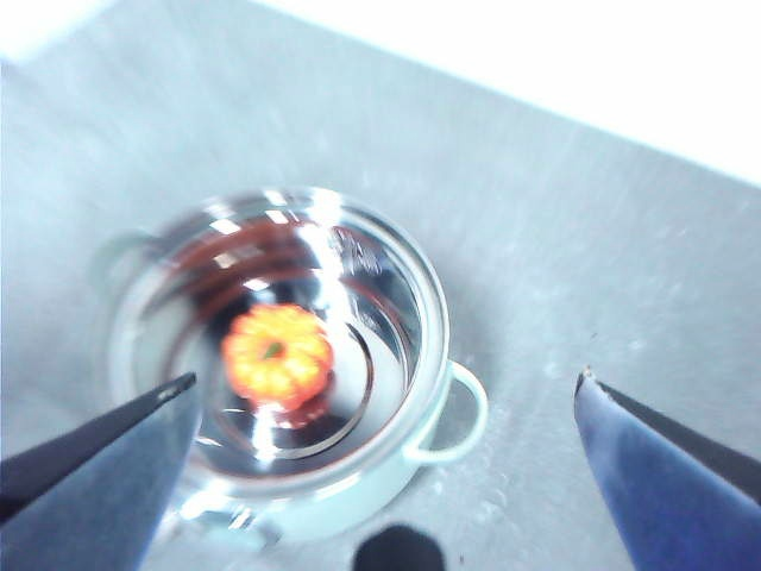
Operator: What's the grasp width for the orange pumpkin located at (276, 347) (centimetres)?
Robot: About 7.7 cm.
